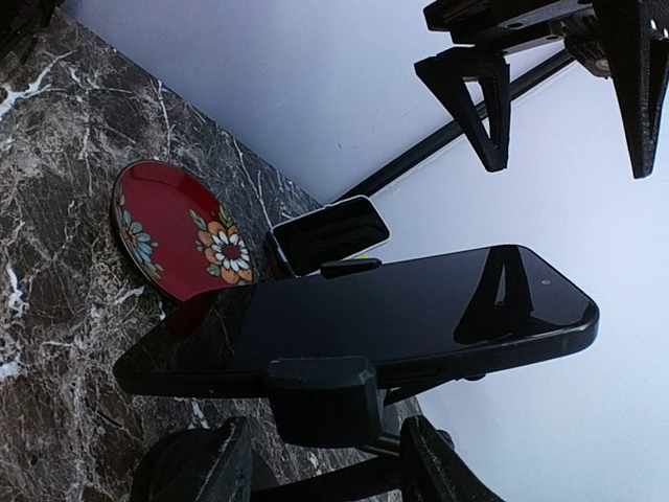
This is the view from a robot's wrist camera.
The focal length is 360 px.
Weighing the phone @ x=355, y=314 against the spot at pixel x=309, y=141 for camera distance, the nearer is the phone @ x=355, y=314.
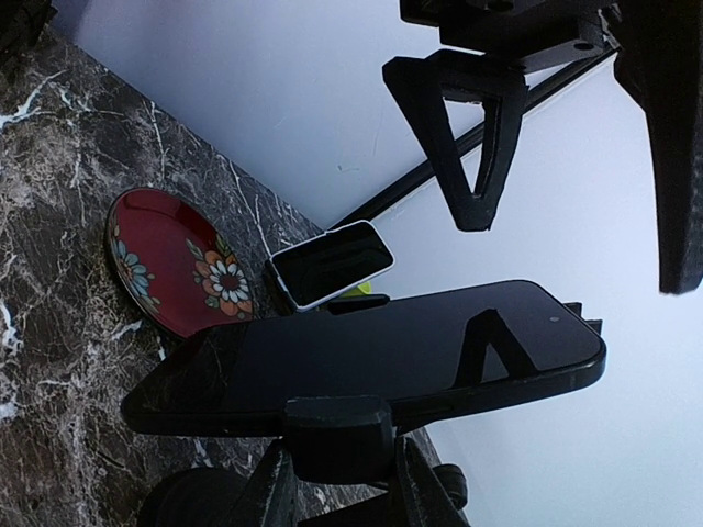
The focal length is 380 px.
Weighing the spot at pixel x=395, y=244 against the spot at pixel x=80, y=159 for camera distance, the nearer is the spot at pixel x=80, y=159.
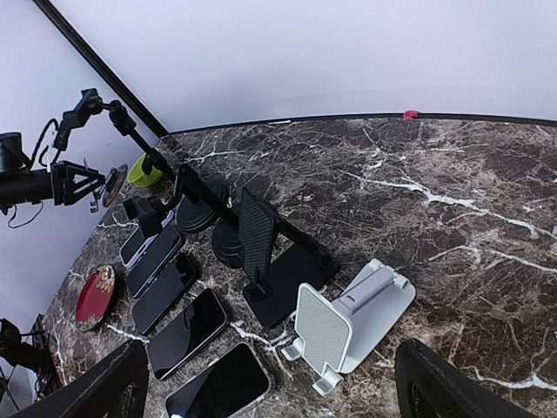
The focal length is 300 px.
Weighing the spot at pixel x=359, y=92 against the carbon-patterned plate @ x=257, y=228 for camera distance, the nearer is the carbon-patterned plate @ x=257, y=228.
